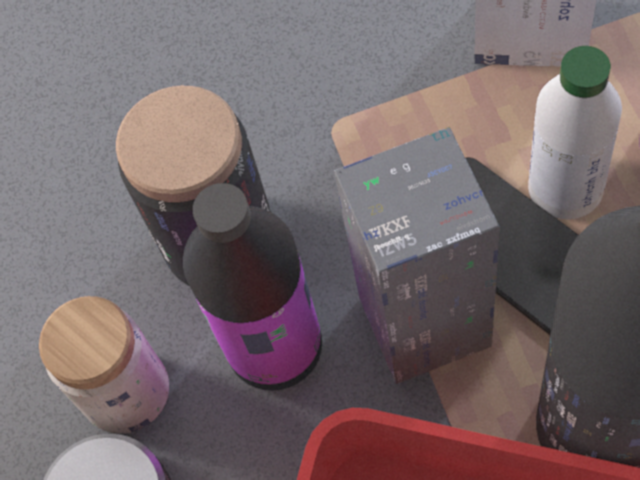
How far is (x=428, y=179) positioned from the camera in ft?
2.22

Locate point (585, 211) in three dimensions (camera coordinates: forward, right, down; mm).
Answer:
(857, 189, -20)

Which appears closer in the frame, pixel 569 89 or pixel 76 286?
pixel 569 89

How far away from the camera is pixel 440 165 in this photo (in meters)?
0.68

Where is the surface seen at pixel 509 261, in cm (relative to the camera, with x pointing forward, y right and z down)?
(84.5, 13.3, 1.5)

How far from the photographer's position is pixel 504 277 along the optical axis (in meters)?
0.84

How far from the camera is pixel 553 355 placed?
0.66 meters

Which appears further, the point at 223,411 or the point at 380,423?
the point at 223,411

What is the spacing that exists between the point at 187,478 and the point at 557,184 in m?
0.32

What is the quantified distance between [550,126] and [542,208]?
10.5 cm

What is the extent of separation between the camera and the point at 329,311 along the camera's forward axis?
2.799 feet

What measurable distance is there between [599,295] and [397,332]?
0.20 m

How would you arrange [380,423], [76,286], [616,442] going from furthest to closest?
[76,286] > [380,423] > [616,442]

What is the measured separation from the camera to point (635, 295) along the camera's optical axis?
549 millimetres

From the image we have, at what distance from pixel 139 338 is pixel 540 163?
29.2 centimetres

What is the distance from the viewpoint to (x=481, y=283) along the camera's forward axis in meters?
0.72

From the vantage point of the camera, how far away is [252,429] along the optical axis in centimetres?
82.2
